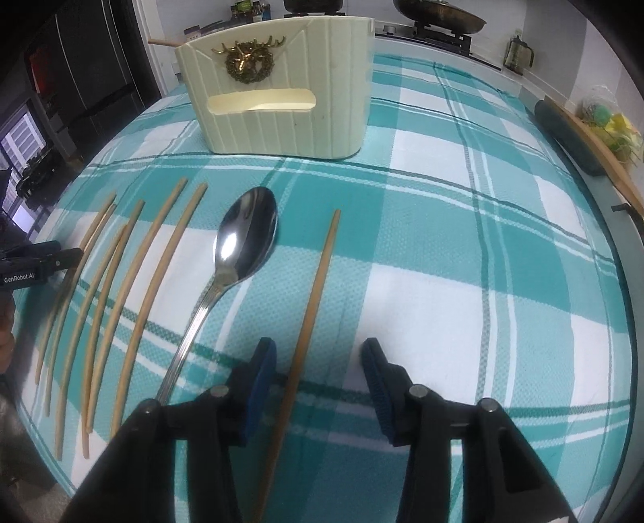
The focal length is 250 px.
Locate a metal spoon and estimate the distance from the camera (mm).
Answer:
(247, 229), 139 mm

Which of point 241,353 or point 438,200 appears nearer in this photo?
point 241,353

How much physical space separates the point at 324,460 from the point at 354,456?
0.015 meters

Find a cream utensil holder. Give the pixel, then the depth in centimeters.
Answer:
(281, 117), 16.5 centimeters

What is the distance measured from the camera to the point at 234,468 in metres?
0.095

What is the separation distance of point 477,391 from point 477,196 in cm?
15.7

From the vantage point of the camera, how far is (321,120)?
0.531ft

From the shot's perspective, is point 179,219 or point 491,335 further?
point 179,219

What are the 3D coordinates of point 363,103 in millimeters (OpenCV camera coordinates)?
(36, -139, 159)

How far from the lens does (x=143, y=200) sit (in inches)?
7.41

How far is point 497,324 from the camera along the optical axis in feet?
0.403

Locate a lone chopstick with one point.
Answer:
(317, 281)

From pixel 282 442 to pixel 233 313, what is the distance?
7.6 cm

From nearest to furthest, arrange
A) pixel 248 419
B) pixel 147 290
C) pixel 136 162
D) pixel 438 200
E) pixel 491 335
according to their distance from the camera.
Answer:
pixel 248 419, pixel 491 335, pixel 147 290, pixel 438 200, pixel 136 162

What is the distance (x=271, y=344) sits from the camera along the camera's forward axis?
0.115 meters

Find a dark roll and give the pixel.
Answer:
[571, 136]

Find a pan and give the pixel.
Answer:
(438,14)

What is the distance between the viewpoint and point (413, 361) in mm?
119

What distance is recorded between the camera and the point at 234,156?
0.207 m

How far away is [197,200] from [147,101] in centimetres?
83.3

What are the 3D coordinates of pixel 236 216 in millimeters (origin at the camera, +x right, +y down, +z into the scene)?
(-49, -37, 141)

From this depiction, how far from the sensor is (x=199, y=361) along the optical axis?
122 millimetres

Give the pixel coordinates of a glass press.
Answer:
(519,50)
